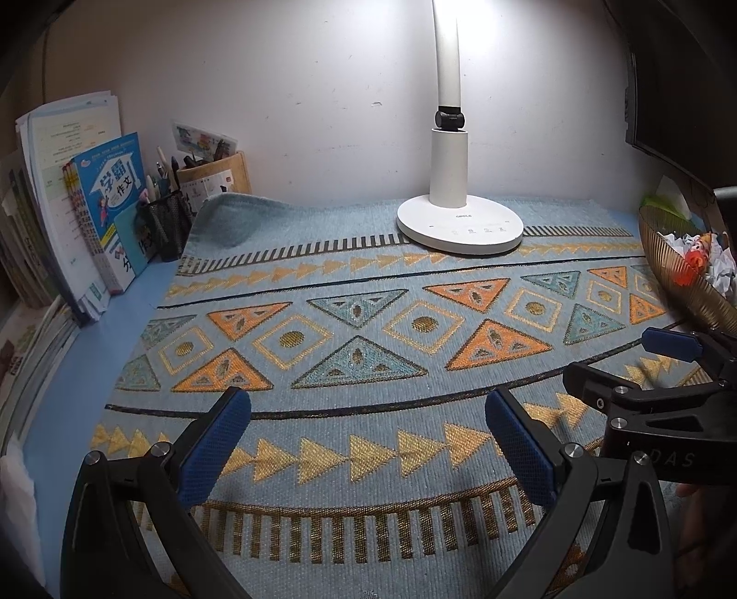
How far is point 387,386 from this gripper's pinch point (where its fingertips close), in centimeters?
4.1

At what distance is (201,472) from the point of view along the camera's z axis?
65mm

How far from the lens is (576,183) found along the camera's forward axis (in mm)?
369

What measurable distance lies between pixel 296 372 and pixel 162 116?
425 millimetres

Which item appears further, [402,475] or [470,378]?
[470,378]

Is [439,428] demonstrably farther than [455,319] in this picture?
No

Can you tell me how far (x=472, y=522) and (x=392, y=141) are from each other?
409 millimetres

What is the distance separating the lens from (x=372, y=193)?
0.39 metres

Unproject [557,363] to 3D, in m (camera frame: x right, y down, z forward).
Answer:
(0.134, 0.039, 0.162)

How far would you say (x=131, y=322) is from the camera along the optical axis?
23.9 cm

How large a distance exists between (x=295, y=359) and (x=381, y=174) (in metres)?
0.30

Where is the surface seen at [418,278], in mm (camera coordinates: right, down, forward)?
(48, -26, 248)

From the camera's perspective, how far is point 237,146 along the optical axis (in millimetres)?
322

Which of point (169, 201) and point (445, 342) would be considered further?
point (169, 201)

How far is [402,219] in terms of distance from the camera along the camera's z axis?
1.010 ft

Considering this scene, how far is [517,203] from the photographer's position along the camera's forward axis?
1.247ft

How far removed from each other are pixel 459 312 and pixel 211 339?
20.1 centimetres

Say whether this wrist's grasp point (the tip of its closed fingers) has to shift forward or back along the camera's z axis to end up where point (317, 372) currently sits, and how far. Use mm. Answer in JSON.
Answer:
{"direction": "forward", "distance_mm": 49}

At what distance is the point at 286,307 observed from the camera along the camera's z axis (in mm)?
234

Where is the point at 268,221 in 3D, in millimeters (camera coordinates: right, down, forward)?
(-129, -114, 350)

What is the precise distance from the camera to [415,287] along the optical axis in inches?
9.40

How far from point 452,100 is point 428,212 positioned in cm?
14.4

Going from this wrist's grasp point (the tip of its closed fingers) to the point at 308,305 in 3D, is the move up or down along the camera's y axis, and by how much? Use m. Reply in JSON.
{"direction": "up", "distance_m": 0.037}

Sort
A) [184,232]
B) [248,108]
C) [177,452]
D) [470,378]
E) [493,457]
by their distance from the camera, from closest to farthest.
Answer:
1. [177,452]
2. [493,457]
3. [470,378]
4. [248,108]
5. [184,232]

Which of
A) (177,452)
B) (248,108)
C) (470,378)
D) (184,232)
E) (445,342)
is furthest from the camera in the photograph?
(184,232)

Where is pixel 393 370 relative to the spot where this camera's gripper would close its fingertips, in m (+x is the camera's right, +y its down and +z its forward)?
(0.018, 0.005, 0.045)

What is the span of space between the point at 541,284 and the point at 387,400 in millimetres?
184
